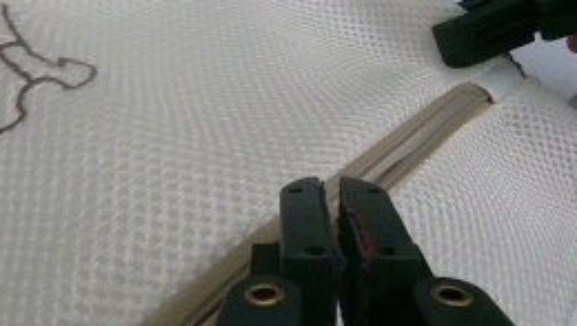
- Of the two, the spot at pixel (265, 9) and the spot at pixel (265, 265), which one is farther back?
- Of the spot at pixel (265, 9) and the spot at pixel (265, 265), the one farther from the camera is the spot at pixel (265, 9).
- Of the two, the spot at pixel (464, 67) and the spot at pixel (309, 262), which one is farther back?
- Of the spot at pixel (464, 67) and the spot at pixel (309, 262), the one farther from the camera is the spot at pixel (464, 67).
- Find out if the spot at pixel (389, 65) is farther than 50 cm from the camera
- nope
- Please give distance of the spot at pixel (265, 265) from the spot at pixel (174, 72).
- The distance separating the spot at pixel (265, 265) and the spot at pixel (174, 72) is roughly 13.6 cm.
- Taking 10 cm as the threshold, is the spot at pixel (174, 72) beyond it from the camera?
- yep
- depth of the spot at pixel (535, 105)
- Along the camera's viewing axis, the spot at pixel (535, 105) is 22.2 cm out.
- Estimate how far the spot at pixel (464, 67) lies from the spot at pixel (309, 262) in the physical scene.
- The segment joining the spot at pixel (309, 262) and the spot at pixel (464, 67) has a length of 18.4 cm.
